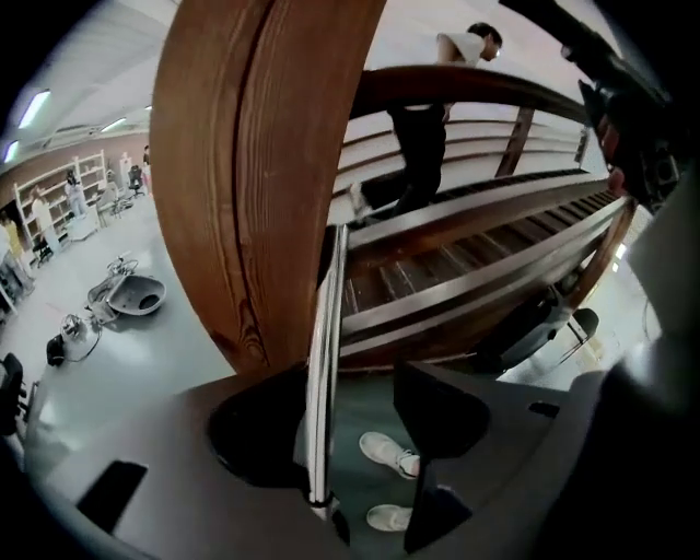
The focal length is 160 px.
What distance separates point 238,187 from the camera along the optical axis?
0.307 feet

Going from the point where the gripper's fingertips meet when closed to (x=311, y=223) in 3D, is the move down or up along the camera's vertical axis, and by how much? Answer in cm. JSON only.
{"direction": "up", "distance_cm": 9.9}

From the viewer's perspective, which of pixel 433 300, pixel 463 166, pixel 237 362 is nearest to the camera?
pixel 237 362

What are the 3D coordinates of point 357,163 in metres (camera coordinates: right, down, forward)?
(0.070, -1.031, 1.255)

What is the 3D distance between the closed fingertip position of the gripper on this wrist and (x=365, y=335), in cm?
26.3

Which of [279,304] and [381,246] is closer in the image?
[279,304]

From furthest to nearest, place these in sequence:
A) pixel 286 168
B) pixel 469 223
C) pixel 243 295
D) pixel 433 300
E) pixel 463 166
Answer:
pixel 463 166 → pixel 433 300 → pixel 469 223 → pixel 243 295 → pixel 286 168

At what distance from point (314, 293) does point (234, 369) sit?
0.280 meters

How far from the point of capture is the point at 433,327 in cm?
57.9

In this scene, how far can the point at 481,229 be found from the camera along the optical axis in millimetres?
206

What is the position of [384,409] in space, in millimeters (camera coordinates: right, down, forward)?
(174, 628, 686)

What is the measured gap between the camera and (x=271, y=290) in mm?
160

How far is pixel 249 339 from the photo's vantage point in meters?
0.215

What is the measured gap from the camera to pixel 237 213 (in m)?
0.105

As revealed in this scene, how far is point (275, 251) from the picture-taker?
0.132 m

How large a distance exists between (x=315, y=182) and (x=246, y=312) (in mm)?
160

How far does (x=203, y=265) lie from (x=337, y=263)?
13.5 cm

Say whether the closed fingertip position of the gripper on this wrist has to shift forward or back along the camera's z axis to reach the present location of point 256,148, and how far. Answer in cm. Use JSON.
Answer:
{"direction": "back", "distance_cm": 2.9}

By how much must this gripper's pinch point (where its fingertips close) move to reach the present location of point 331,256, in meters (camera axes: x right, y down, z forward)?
(-0.027, -0.082, 0.072)

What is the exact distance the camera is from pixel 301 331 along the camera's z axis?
8.55 inches

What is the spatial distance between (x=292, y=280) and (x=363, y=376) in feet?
2.632

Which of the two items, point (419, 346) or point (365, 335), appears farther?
point (419, 346)

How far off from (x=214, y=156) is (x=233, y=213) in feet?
0.141

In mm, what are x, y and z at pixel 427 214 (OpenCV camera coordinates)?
(105, -91, 202)

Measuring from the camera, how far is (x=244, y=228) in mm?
113

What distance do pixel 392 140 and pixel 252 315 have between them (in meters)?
1.640
